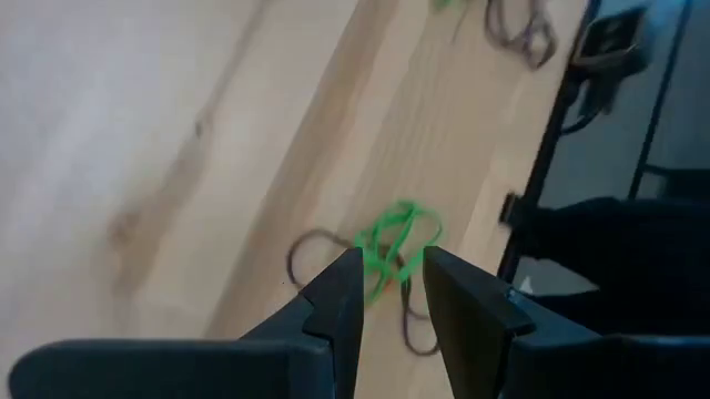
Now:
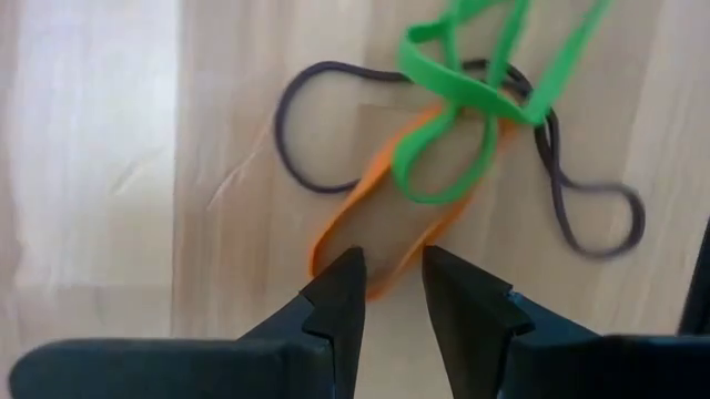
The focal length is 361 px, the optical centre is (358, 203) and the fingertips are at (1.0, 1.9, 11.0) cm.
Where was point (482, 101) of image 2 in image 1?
[381, 267]
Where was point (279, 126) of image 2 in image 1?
[290, 258]
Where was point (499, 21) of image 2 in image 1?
[399, 231]
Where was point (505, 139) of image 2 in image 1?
[388, 284]
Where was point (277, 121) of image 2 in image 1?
[290, 255]
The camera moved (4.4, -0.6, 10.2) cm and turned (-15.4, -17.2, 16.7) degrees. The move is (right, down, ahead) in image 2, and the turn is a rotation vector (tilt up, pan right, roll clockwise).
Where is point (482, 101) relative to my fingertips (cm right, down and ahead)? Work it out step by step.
In image 1: (381, 267)
Lens distortion: small
With the camera's turn undone = (381, 267) rotated by (15.4, 17.2, -16.7) degrees = (498, 144)
Shift in y = 144 - 101 = 43 px
Pixels from centre = 144 - 203 = -59 px
Depth = (focal length * move down - pixels from centre * move ahead) / shift = (361 * (-0.6) - (-59) * 10.2) / 43 = (-216.6 - (-601.8)) / 43 = 385.2 / 43 = 9.0 cm
Right of the camera = (x - centre x) * depth / focal length = (482 - 358) * 9.0 / 361 = 3.1 cm
Down from the camera = (y - centre y) * depth / focal length = (101 - 203) * 9.0 / 361 = -2.5 cm
From the fingertips = (right, down, depth) - fingertips = (3.1, -2.5, 9.0) - (1.0, 1.9, 11.0) = (2.1, -4.4, -2.0) cm
If I closed now, would that point be between the fingertips? no
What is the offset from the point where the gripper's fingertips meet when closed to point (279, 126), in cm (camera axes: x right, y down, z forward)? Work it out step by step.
In image 1: (290, 258)
Lens distortion: small
With the camera's turn undone = (290, 258) rotated by (15.4, 17.2, -16.7) degrees = (403, 162)
Shift in x = 403 - 279 = 124 px
Pixels from centre = 403 - 358 = 45 px
Depth = (focal length * move right - pixels from centre * move ahead) / shift = (361 * 4.4 - 45 * 10.2) / 124 = (1588.4 - 459) / 124 = 1129.4 / 124 = 9.1 cm
Right of the camera = (x - centre x) * depth / focal length = (279 - 358) * 9.1 / 361 = -2.0 cm
Down from the camera = (y - centre y) * depth / focal length = (126 - 203) * 9.1 / 361 = -1.9 cm
From the fingertips = (right, down, depth) - fingertips = (-2.0, -1.9, 9.1) - (1.0, 1.9, 11.0) = (-3.0, -3.8, -1.9) cm
If I closed now, would that point be between the fingertips? no
